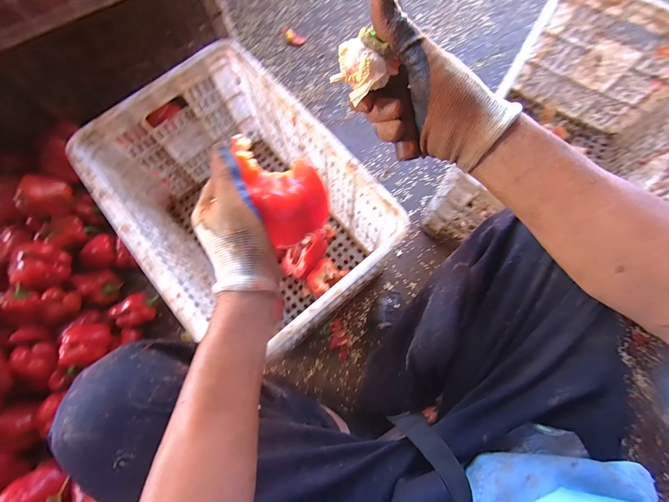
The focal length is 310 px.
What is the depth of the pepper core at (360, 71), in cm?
27.0
